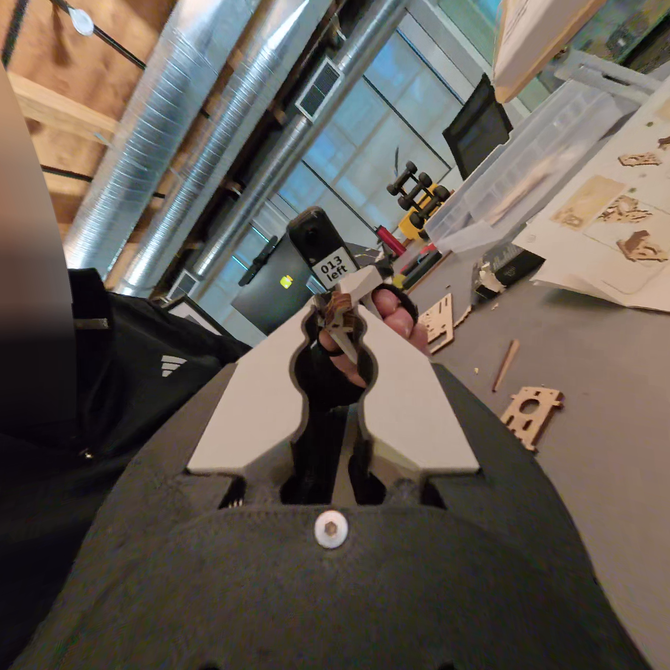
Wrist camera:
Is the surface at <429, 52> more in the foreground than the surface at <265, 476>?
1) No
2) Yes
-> 1) No
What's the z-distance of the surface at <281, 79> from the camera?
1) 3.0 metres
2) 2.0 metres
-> 1) 3.0 metres
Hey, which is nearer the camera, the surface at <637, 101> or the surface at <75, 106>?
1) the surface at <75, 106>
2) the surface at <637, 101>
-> 2) the surface at <637, 101>
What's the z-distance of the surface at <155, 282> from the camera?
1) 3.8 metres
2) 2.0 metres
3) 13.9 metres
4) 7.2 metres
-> 1) 3.8 metres
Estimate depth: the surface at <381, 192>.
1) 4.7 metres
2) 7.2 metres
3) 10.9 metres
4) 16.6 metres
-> 1) 4.7 metres
